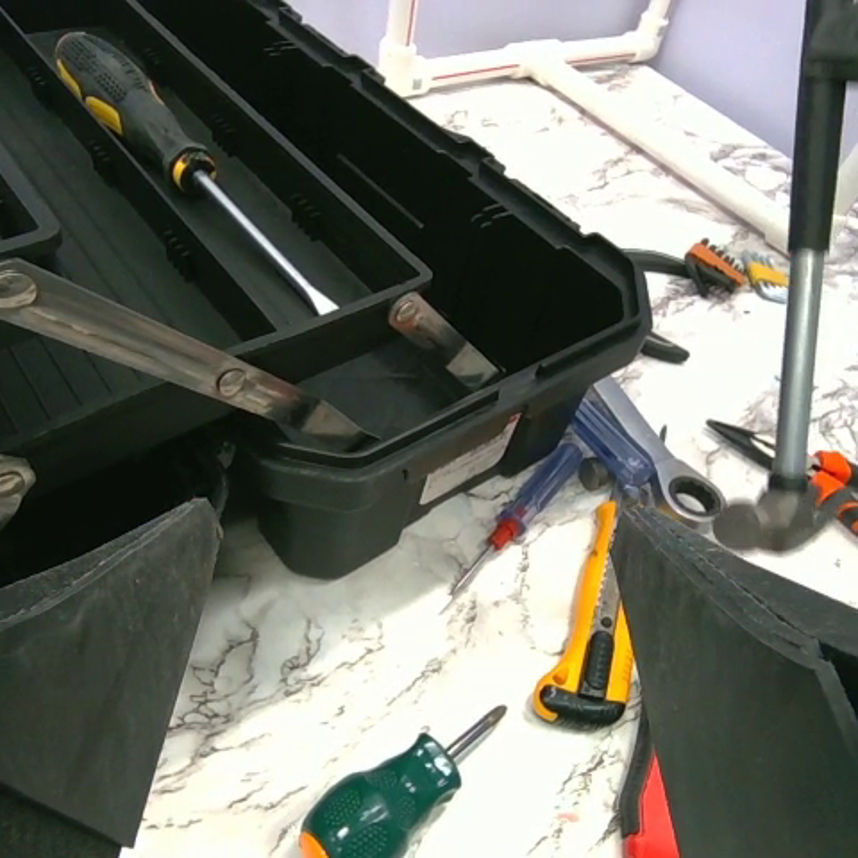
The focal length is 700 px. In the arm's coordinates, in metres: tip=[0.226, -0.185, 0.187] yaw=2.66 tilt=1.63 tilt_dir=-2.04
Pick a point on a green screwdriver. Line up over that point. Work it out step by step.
Green screwdriver: pixel (390, 803)
Spot straight below the gripper: (359, 762)
Offset right in the image ≈ 0.011 m
Offset up in the image ≈ -0.015 m
Image right, in the arm's axes = (cos(yaw), sin(yaw)) = (cos(2.66), sin(2.66)) = (-0.886, 0.463)
Image up, in the arm's axes = (-sin(yaw), cos(yaw)) = (-0.463, -0.886)
Move = offset right × image right + offset up × image up = 0.011 × (-0.886, 0.463) + (-0.015) × (-0.463, -0.886) = (-0.003, 0.018) m
New position = tip + move = (0.226, -0.185) + (-0.003, 0.018) = (0.223, -0.167) m
Distance to move = √((-0.003)² + 0.018²) = 0.018 m
Lined up before moving (within 0.02 m)? 0.018 < 0.02, so yes
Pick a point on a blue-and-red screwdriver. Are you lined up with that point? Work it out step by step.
Blue-and-red screwdriver: pixel (540, 487)
Spot straight below the gripper: (359, 762)
Offset right in the image ≈ 0.085 m
Offset up in the image ≈ 0.149 m
Image right, in the arm's axes = (cos(yaw), sin(yaw)) = (cos(2.66), sin(2.66)) = (-0.886, 0.463)
Image up, in the arm's axes = (-sin(yaw), cos(yaw)) = (-0.463, -0.886)
Move = offset right × image right + offset up × image up = 0.085 × (-0.886, 0.463) + 0.149 × (-0.463, -0.886) = (-0.144, -0.093) m
New position = tip + move = (0.226, -0.185) + (-0.144, -0.093) = (0.082, -0.278) m
Distance to move = √((-0.144)² + (-0.093)²) = 0.171 m
Lined up (within 0.02 m)? 0.171 ≥ 0.02, so no
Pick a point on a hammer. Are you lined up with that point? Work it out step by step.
Hammer: pixel (801, 285)
Spot straight below the gripper: (359, 762)
Offset right in the image ≈ 0.147 m
Offset up in the image ≈ 0.140 m
Image right, in the arm's axes = (cos(yaw), sin(yaw)) = (cos(2.66), sin(2.66)) = (-0.886, 0.463)
Image up, in the arm's axes = (-sin(yaw), cos(yaw)) = (-0.463, -0.886)
Move = offset right × image right + offset up × image up = 0.147 × (-0.886, 0.463) + 0.140 × (-0.463, -0.886) = (-0.195, -0.056) m
New position = tip + move = (0.226, -0.185) + (-0.195, -0.056) = (0.031, -0.241) m
Distance to move = √((-0.195)² + (-0.056)²) = 0.203 m
Lined up (within 0.02 m)? 0.203 ≥ 0.02, so no
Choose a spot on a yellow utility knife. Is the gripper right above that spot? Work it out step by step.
Yellow utility knife: pixel (592, 628)
Spot straight below the gripper: (359, 762)
Offset right in the image ≈ 0.101 m
Offset up in the image ≈ 0.068 m
Image right, in the arm's axes = (cos(yaw), sin(yaw)) = (cos(2.66), sin(2.66)) = (-0.886, 0.463)
Image up, in the arm's axes = (-sin(yaw), cos(yaw)) = (-0.463, -0.886)
Move = offset right × image right + offset up × image up = 0.101 × (-0.886, 0.463) + 0.068 × (-0.463, -0.886) = (-0.121, -0.013) m
New position = tip + move = (0.226, -0.185) + (-0.121, -0.013) = (0.105, -0.198) m
Distance to move = √((-0.121)² + (-0.013)²) = 0.122 m
Lined up (within 0.02 m)? 0.122 ≥ 0.02, so no
